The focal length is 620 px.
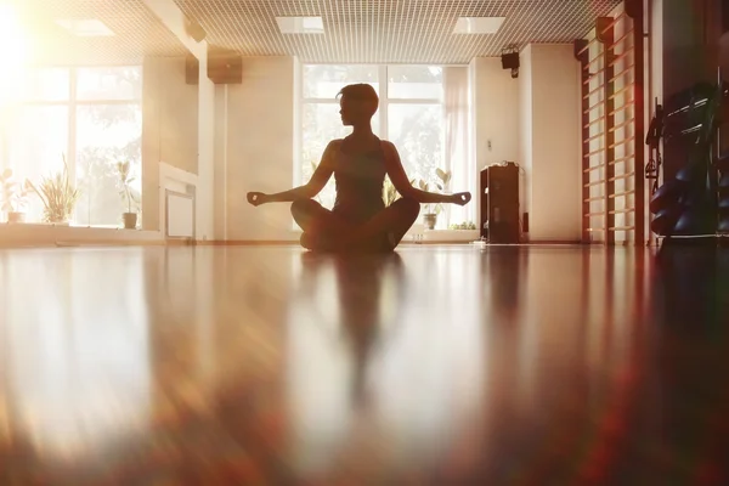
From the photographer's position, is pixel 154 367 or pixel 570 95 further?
pixel 570 95

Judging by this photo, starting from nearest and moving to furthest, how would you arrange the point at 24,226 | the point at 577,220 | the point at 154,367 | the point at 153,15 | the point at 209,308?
the point at 154,367 < the point at 209,308 < the point at 24,226 < the point at 153,15 < the point at 577,220

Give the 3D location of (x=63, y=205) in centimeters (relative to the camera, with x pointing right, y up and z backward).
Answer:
(-343, 42, -709)

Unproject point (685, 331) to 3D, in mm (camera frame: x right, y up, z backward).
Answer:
(201, -55, -389)

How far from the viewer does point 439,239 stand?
33.6ft

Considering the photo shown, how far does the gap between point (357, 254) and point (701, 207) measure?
3.72m

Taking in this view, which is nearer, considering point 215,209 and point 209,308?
point 209,308

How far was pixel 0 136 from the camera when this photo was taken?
8.43 meters

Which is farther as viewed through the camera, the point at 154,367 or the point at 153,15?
the point at 153,15

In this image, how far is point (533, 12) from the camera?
8078mm

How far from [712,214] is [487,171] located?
16.3 ft

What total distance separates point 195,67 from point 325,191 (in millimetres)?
2980

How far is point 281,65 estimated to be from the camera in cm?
1009

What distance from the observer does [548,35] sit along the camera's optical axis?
9.08m

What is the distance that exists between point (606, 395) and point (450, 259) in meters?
2.04

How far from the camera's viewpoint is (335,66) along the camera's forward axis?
1074 cm

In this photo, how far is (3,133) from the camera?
8.41 metres

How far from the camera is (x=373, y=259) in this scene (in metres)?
2.01

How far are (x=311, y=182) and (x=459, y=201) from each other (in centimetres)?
72

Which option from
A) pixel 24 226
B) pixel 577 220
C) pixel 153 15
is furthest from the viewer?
pixel 577 220

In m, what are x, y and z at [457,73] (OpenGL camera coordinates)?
(1.58, 2.87, -10.55)

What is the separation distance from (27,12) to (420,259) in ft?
23.2

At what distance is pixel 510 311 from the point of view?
1.74ft
